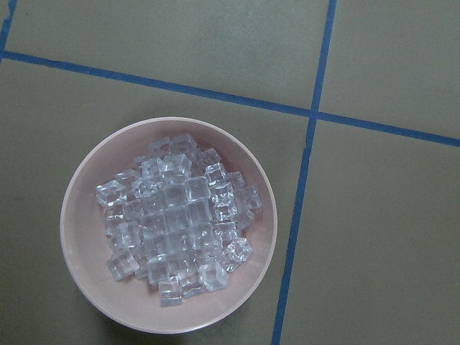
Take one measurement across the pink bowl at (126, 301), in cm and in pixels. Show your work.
Real span ~ 20.1 cm
Edges: (60, 225), (277, 225)
Span in pixels = 277 - 60 = 217 px
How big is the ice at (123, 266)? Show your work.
Real span ~ 2.7 cm
Edges: (116, 253), (128, 275)
Span in pixels = sqrt((128 - 116)**2 + (275 - 253)**2) = 25 px
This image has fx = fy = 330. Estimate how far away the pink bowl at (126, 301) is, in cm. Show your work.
Distance = focal length * real span / span in pixels = 330 * 20.1 / 217 = 30.6 cm
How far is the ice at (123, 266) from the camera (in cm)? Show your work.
Distance = focal length * real span / span in pixels = 330 * 2.7 / 25 = 35.6 cm
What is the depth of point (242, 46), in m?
0.429
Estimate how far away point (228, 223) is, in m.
0.359
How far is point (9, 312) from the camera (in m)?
0.388
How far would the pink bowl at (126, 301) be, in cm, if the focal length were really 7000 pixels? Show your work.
Distance = focal length * real span / span in pixels = 7000 * 20.1 / 217 = 648.4 cm
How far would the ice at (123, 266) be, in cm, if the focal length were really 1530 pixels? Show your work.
Distance = focal length * real span / span in pixels = 1530 * 2.7 / 25 = 165.2 cm
